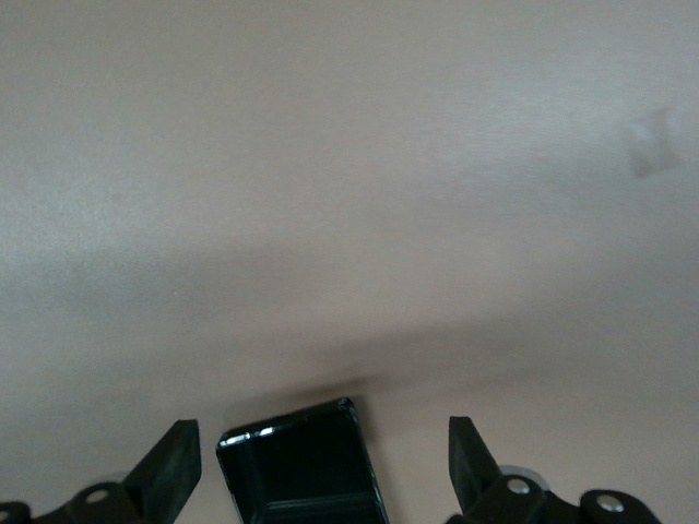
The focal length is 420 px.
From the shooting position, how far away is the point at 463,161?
0.648ft

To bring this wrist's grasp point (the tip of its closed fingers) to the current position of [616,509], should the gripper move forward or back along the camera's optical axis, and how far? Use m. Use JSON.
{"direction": "back", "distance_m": 0.072}

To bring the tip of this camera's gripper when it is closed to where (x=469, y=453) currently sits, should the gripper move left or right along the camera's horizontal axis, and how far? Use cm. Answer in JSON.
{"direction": "right", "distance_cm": 4.4}

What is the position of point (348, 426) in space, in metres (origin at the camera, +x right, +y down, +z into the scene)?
(-0.002, 0.078, 0.206)

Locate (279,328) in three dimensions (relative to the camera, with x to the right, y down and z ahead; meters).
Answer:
(-0.036, 0.030, 0.205)

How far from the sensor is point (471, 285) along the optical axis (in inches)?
8.08

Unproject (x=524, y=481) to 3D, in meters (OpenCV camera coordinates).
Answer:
(0.042, 0.053, 0.103)

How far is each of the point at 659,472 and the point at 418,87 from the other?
0.235m

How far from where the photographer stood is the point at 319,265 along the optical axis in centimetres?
20.2

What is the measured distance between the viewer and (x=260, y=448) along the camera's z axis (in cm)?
20.6

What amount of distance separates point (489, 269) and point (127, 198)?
0.173m

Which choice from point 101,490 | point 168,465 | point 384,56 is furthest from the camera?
point 384,56

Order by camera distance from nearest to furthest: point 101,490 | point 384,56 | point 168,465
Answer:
1. point 101,490
2. point 168,465
3. point 384,56

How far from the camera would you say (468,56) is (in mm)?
191

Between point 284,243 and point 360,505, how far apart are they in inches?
5.38

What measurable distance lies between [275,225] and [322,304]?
0.043 meters

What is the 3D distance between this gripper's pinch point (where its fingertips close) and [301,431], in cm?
4.8

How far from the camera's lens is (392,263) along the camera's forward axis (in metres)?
0.203

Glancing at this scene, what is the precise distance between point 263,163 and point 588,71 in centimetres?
15.6

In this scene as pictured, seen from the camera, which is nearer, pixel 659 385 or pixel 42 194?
pixel 42 194

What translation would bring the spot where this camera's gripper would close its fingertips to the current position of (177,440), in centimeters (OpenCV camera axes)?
(-4.5, -0.7, -3.2)

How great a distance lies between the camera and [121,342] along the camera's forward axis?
20.1cm

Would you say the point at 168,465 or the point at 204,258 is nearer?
the point at 168,465

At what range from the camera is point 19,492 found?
20.9 cm

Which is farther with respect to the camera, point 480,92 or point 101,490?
point 480,92

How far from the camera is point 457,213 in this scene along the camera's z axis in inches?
7.90

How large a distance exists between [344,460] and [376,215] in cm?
12.1
